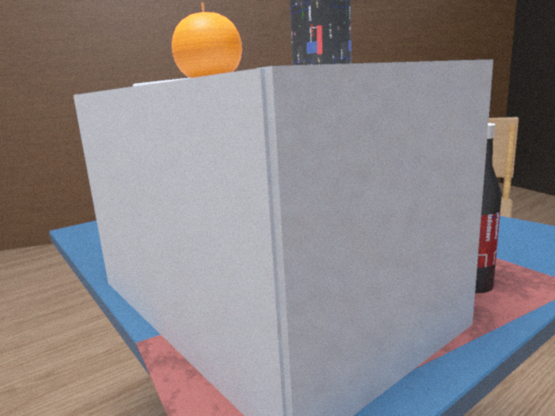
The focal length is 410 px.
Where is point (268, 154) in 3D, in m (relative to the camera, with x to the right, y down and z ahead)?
(-0.006, -0.036, 0.278)

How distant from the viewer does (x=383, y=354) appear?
40.1 cm

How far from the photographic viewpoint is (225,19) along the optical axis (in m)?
0.420

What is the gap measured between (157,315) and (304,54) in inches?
14.20

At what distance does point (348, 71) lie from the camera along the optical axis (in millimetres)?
302

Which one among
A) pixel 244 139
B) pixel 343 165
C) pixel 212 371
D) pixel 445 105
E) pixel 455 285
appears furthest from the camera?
pixel 455 285

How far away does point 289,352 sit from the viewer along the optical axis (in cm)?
31.4

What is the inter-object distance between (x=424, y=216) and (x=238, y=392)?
0.801ft

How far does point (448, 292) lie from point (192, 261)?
0.923ft

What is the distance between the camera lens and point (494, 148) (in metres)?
2.052

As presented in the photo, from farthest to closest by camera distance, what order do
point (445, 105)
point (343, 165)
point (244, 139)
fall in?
point (445, 105), point (343, 165), point (244, 139)

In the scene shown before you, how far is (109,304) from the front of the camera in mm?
617

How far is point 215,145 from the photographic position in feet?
1.058

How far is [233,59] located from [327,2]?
10.6 centimetres

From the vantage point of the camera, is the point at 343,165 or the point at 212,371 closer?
the point at 343,165

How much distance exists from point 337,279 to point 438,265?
6.17 inches

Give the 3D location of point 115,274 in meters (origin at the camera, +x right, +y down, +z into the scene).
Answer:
(-0.256, 0.105, 0.640)

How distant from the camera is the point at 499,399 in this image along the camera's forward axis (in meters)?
1.422

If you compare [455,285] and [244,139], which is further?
[455,285]

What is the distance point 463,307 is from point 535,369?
54.15 inches

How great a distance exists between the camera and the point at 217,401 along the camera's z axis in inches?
16.12

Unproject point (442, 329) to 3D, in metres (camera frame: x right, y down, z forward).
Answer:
(0.183, 0.136, 0.470)
